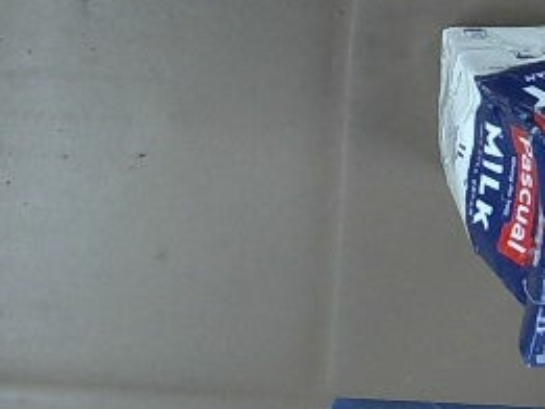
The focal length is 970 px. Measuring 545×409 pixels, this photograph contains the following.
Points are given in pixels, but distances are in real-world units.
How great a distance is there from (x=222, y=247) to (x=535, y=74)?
201 millimetres

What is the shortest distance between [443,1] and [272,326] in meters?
0.183

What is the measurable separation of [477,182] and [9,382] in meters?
0.285

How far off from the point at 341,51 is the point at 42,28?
0.459 feet

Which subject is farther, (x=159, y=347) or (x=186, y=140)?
(x=159, y=347)

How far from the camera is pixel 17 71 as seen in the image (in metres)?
0.462

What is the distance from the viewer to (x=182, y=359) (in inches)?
19.84

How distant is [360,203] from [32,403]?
20.0 centimetres

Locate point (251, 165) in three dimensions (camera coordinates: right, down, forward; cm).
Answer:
(-1.0, -1.9, 47.0)

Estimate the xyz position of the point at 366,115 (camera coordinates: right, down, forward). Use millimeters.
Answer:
(45, -42, 459)

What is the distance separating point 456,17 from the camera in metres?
0.442

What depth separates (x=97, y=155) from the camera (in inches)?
18.60

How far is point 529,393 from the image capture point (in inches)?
19.66

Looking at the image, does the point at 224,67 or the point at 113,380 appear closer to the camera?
the point at 224,67

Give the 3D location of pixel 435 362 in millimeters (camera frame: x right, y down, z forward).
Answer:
(83, 80, 497)

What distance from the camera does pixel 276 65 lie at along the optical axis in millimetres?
454

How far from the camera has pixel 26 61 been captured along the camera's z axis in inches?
18.12

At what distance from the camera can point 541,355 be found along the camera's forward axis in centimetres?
28.6

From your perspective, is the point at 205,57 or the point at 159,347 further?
the point at 159,347

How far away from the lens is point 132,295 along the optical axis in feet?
1.622

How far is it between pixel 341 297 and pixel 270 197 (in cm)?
6.3
